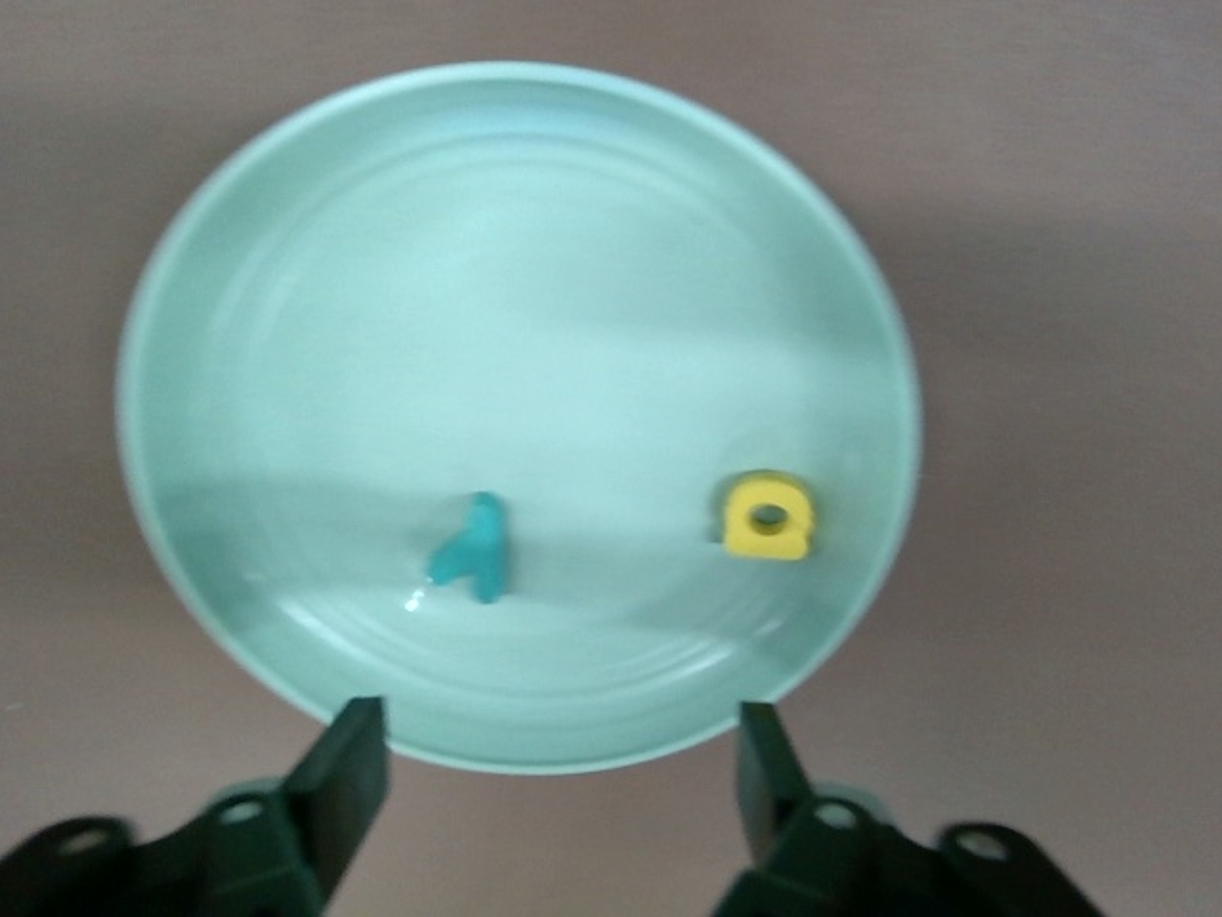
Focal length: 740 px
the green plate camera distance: 180 millimetres
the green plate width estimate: 195 millimetres
